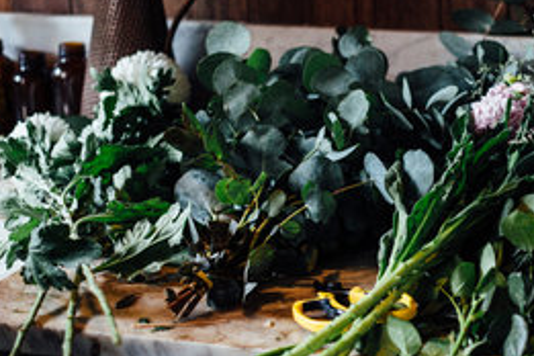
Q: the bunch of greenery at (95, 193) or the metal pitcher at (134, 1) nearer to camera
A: The bunch of greenery.
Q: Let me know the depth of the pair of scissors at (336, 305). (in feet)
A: 5.1 feet.
